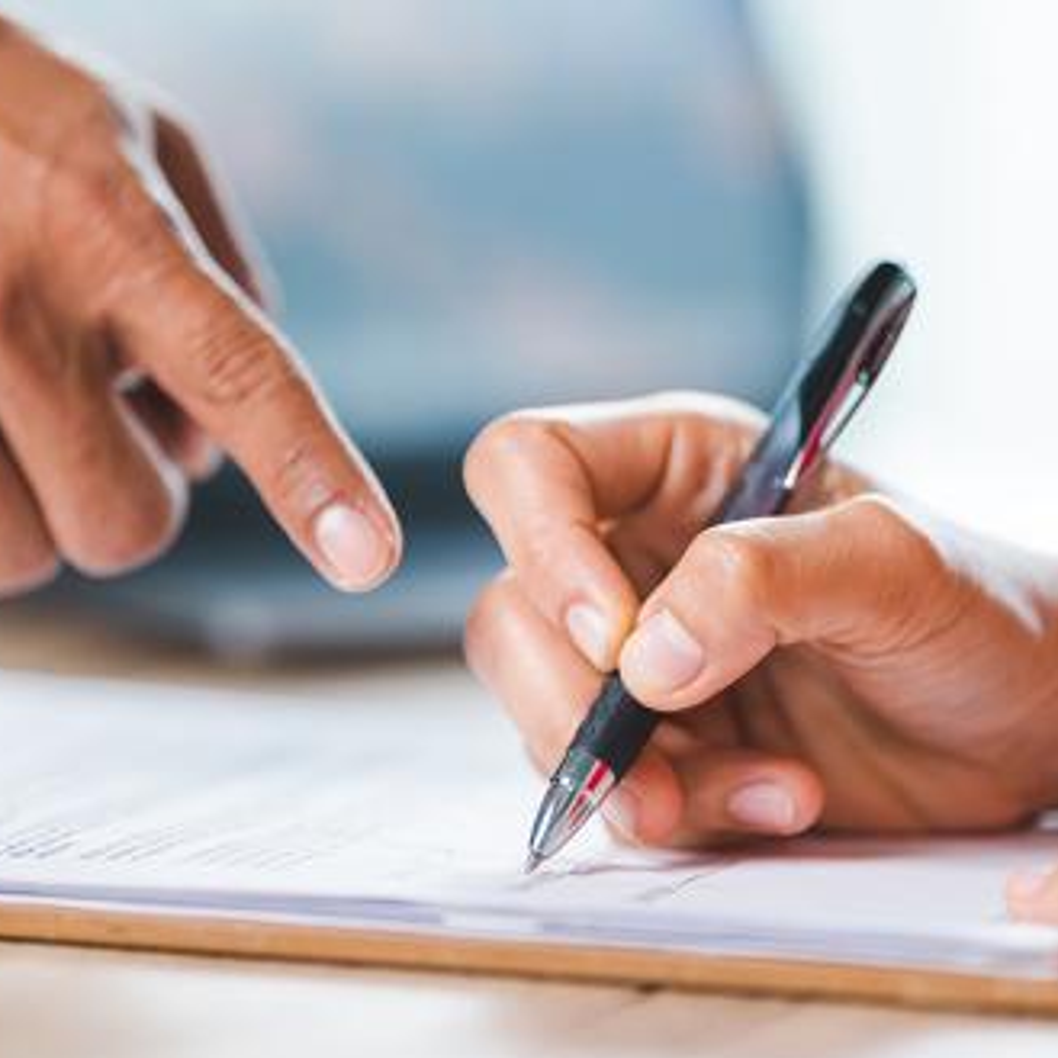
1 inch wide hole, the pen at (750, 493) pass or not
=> yes
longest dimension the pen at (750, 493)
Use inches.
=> 5.2
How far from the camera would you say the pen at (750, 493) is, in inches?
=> 29.7
